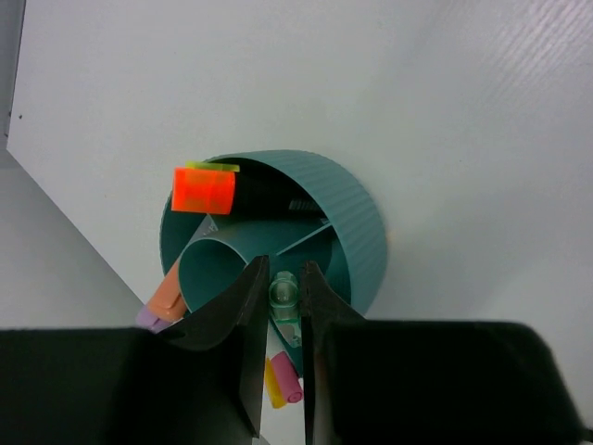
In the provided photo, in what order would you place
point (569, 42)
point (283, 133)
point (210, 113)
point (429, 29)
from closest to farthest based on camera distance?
point (569, 42), point (429, 29), point (283, 133), point (210, 113)

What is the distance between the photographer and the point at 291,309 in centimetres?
13.2

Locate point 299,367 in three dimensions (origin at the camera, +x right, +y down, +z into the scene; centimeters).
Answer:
(0.0, 8.5, 21.3)

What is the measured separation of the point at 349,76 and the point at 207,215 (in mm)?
143

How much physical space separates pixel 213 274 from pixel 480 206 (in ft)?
0.593

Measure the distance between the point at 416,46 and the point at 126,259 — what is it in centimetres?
38.6

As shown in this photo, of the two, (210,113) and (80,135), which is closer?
(210,113)

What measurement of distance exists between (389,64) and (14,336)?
25.7cm

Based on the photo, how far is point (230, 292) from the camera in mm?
104

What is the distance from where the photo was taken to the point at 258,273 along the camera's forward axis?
12.2cm

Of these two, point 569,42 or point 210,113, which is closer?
point 569,42

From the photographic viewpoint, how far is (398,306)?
0.281 metres

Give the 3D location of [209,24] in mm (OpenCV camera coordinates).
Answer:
(-77, -169, 307)

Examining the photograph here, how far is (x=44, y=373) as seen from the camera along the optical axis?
32mm

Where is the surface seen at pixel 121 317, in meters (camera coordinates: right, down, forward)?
(-0.246, 0.131, 0.497)

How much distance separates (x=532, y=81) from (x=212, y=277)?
0.227 m

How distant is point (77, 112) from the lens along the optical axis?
16.62 inches

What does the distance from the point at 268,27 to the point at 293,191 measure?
0.474 feet

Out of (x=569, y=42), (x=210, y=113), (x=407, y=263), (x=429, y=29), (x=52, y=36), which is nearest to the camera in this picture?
(x=569, y=42)

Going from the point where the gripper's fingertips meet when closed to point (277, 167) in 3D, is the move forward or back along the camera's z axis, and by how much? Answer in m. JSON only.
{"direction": "forward", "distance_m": 0.050}

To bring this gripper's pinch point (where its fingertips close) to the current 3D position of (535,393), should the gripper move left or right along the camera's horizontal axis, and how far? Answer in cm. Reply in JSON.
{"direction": "right", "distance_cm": 2.7}

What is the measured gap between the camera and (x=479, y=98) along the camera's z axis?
224mm

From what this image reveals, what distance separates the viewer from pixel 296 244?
0.213m

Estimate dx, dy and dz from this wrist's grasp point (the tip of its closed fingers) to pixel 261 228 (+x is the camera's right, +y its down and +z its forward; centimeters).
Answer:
(-1.6, -1.5, 6.7)

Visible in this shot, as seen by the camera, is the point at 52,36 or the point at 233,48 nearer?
the point at 233,48

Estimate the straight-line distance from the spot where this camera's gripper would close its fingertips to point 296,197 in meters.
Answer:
0.087

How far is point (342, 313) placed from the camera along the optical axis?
0.088m
